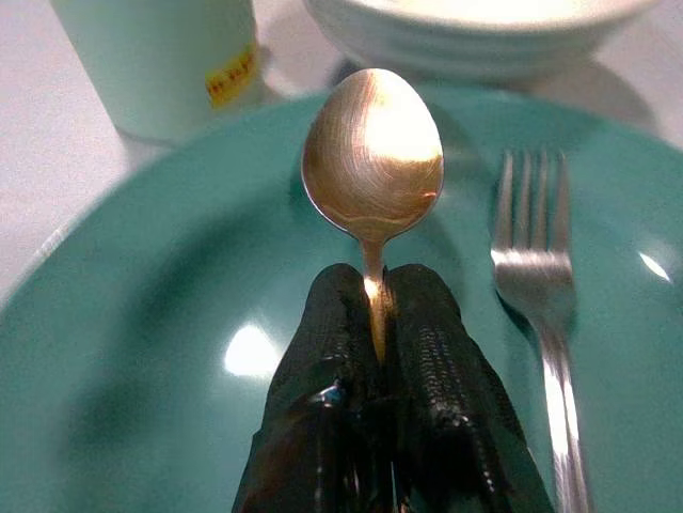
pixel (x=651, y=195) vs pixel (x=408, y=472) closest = pixel (x=408, y=472)
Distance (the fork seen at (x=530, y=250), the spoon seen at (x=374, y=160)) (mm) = 59
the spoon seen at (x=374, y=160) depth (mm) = 120
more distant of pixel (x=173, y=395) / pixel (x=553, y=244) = pixel (x=553, y=244)
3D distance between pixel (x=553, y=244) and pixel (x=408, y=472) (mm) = 100
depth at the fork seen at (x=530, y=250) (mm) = 136
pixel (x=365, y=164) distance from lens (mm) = 119
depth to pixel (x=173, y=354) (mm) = 122
